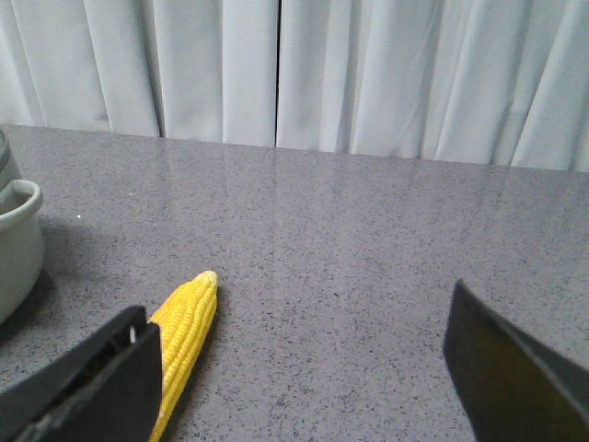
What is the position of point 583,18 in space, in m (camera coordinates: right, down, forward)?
(0.399, -0.262, 0.623)

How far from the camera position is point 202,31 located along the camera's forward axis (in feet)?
2.291

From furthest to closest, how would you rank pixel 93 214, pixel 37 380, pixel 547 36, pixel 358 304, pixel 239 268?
pixel 547 36, pixel 93 214, pixel 239 268, pixel 358 304, pixel 37 380

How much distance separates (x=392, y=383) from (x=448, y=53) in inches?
19.76

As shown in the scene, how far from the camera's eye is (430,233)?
0.565 meters

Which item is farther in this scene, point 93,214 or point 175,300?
point 93,214

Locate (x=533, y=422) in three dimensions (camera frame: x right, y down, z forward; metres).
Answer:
(0.041, 0.036, 0.077)

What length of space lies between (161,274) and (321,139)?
0.395 meters

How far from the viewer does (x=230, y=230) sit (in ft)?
1.796

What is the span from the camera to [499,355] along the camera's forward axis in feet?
0.290

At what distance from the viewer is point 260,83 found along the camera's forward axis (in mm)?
720

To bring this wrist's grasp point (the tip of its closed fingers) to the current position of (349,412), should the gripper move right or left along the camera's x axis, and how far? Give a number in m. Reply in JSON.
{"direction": "right", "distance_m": 0.040}

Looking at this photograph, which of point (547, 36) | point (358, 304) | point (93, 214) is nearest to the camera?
point (358, 304)

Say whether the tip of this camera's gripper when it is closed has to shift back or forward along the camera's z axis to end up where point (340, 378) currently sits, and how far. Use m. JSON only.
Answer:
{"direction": "forward", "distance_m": 0.253}

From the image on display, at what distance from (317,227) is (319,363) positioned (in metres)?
0.210

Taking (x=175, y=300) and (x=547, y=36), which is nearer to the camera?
(x=175, y=300)

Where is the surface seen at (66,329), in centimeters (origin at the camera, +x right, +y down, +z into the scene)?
(-19.7, 10.4, 40.1)

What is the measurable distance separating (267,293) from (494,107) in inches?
18.94

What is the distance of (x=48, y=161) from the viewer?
68.2cm

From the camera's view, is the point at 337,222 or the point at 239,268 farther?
the point at 337,222

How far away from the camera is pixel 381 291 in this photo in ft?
1.526

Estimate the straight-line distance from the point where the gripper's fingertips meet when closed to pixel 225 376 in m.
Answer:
0.276

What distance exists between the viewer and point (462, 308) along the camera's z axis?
10.4 centimetres

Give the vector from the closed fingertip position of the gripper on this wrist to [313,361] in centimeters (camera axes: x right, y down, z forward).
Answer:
(1.5, 9.5, 26.6)

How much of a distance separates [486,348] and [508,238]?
0.523 meters

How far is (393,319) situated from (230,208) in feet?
0.859

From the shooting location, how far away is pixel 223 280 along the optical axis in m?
0.468
